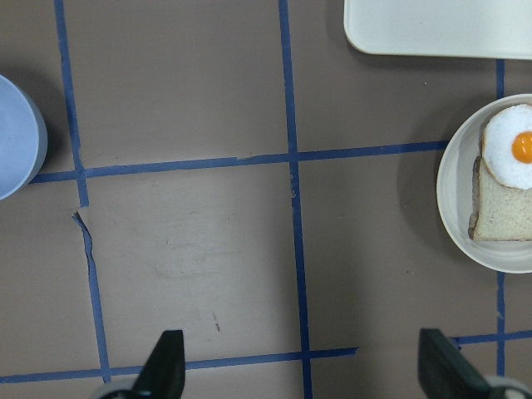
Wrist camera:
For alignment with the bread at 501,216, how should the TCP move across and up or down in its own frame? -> Right by 24.9 cm, up by 0.9 cm
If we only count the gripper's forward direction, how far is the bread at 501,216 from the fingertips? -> Approx. 28.0 cm
